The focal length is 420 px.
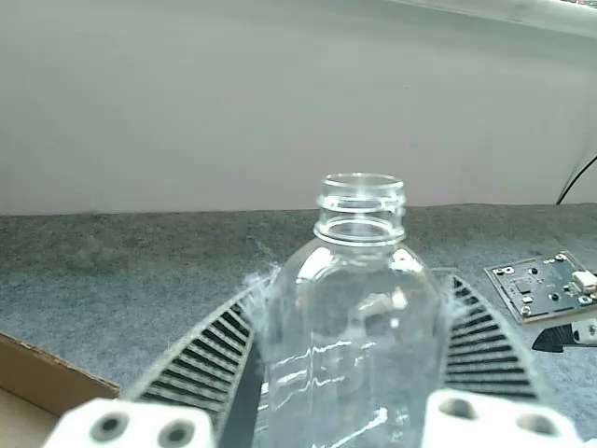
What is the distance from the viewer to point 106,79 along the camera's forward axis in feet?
1.255

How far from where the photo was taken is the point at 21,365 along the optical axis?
0.231 meters

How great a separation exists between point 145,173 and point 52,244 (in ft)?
0.357

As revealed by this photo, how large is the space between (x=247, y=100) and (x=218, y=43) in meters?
0.059

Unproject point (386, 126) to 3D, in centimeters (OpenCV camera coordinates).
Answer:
(10.4, -11.3, 49.2)

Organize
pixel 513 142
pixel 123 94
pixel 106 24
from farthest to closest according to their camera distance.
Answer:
1. pixel 513 142
2. pixel 123 94
3. pixel 106 24

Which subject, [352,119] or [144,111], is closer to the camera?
[144,111]

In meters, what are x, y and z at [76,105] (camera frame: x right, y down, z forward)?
(-0.202, -0.107, 0.386)

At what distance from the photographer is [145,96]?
0.399 m

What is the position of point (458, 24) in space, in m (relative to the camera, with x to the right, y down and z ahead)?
(0.172, -0.213, 0.455)

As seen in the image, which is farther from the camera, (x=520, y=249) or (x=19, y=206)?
(x=520, y=249)

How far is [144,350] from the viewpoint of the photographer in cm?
28.7

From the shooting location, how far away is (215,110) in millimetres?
424

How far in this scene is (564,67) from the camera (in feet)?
1.717

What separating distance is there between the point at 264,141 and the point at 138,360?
0.857 ft

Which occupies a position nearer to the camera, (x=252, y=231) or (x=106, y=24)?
(x=106, y=24)

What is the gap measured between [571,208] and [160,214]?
0.585 m

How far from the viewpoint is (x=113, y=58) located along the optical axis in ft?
1.232

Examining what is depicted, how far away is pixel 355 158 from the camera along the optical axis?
0.501m

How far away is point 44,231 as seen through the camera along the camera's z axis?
1.300ft

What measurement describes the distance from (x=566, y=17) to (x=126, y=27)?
469 millimetres

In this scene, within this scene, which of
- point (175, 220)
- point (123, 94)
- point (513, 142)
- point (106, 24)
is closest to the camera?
point (106, 24)

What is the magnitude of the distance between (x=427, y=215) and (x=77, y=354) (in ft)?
1.363
